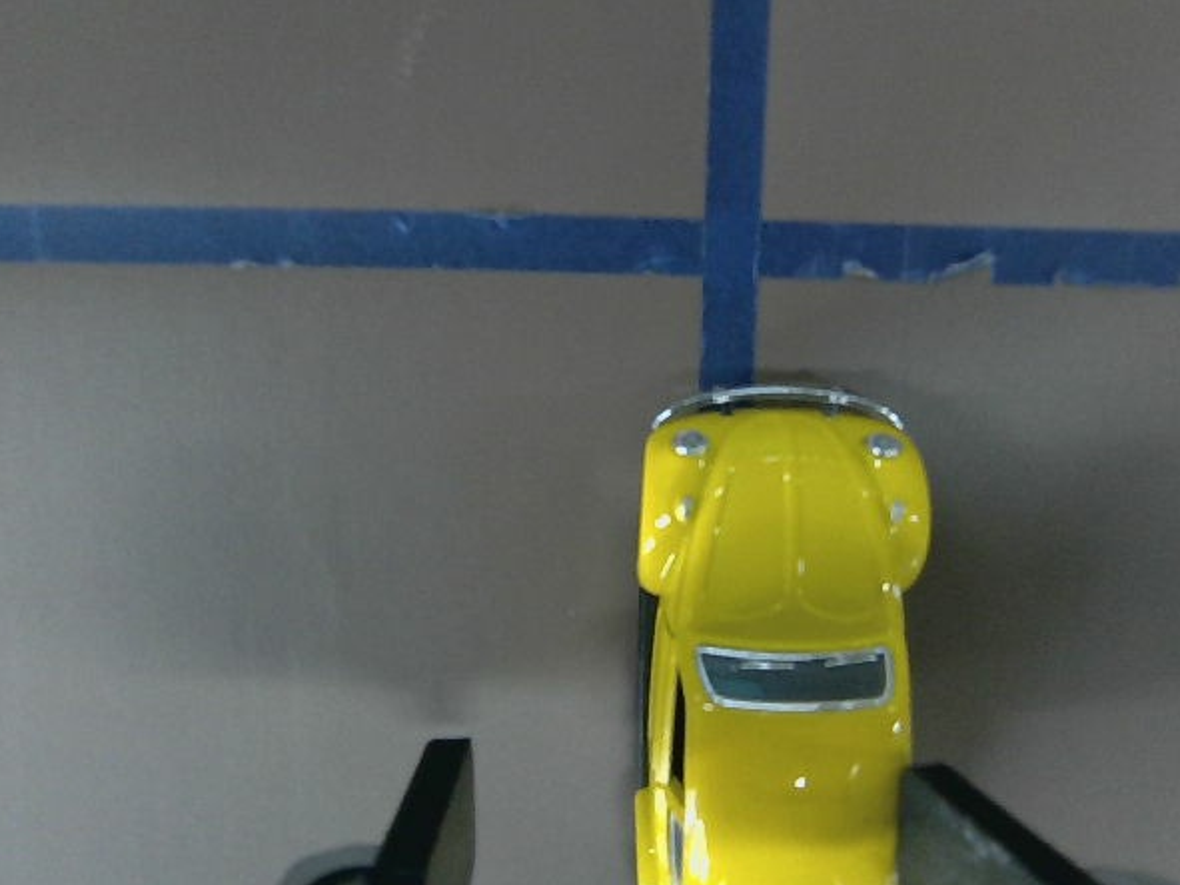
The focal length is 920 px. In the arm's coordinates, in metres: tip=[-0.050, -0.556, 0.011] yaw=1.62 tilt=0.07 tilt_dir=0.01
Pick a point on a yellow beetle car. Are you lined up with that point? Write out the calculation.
Yellow beetle car: at (775, 642)
Going straight down, the gripper lands at: (684, 778)
Error right in the picture ≈ 0.014 m
Error up in the picture ≈ 0.030 m
Picture right, in the arm's axes = (cos(yaw), sin(yaw)) = (cos(1.62), sin(1.62)) = (-0.049, 0.999)
Picture up, in the arm's axes = (-sin(yaw), cos(yaw)) = (-0.999, -0.049)
Move = error right * picture right + error up * picture up = 0.014 * (-0.049, 0.999) + 0.030 * (-0.999, -0.049) = (-0.031, 0.013) m
New position = tip + move = (-0.050, -0.556) + (-0.031, 0.013) = (-0.081, -0.543) m
Length of the move = sqrt((-0.031)^2 + 0.013^2) = 0.034 m
Lined up (within 0.02 m)? 0.034 >= 0.02, so no
